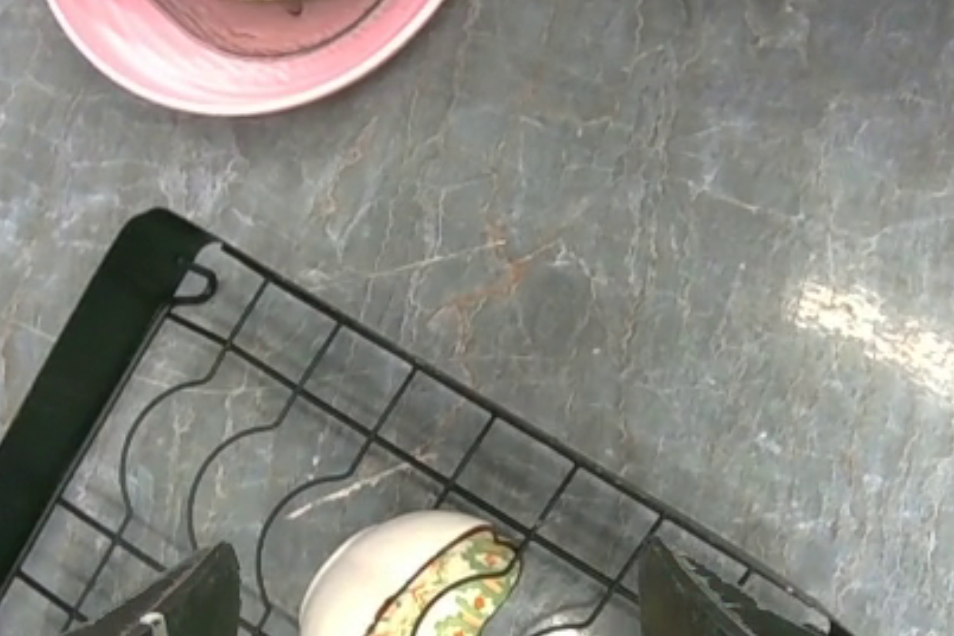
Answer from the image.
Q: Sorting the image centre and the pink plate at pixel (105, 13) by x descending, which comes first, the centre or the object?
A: The centre.
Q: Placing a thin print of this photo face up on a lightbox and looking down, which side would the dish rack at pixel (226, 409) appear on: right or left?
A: Left.
